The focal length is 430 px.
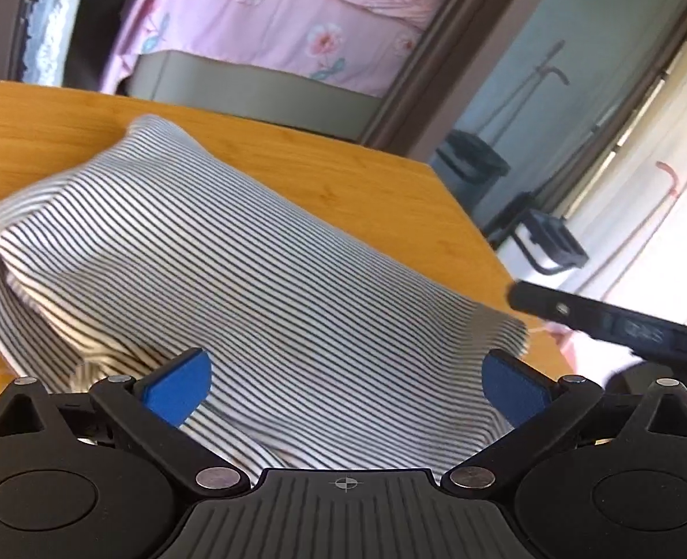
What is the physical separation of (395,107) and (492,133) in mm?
809

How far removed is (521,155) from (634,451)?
155.6 cm

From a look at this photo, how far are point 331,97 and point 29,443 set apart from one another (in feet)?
4.801

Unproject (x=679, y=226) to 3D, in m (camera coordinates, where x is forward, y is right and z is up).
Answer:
(1.041, 1.045, 0.144)

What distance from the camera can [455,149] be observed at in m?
1.288

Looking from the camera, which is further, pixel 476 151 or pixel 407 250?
pixel 476 151

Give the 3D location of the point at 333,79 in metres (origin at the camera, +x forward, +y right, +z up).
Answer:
(1.312, -0.034, 0.652)

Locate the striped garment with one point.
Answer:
[228,271]

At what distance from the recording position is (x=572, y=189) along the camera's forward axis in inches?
52.73

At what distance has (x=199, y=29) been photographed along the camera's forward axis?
97.3cm

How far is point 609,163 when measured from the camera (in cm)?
123.5

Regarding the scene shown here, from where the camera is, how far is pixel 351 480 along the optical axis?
61 mm

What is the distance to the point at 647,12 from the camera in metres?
0.969

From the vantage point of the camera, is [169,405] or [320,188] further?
[320,188]

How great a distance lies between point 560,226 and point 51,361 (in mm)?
1319

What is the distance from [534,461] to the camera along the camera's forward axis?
65 mm

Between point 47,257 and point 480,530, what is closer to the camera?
point 480,530

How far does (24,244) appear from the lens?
0.149m
